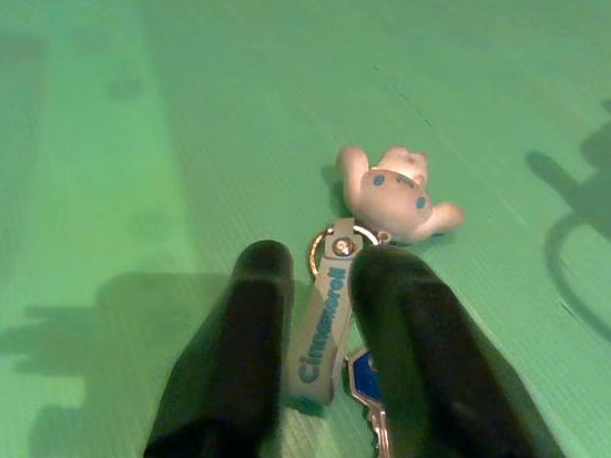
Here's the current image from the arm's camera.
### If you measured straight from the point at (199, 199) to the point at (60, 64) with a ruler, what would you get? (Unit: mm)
~117 mm

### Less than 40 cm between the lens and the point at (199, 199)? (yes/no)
yes

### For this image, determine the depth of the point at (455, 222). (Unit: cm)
~17.1 cm

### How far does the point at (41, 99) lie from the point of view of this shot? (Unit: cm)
~21.1 cm

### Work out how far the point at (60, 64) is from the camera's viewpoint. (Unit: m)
~0.227 m

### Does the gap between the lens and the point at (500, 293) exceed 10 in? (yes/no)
no

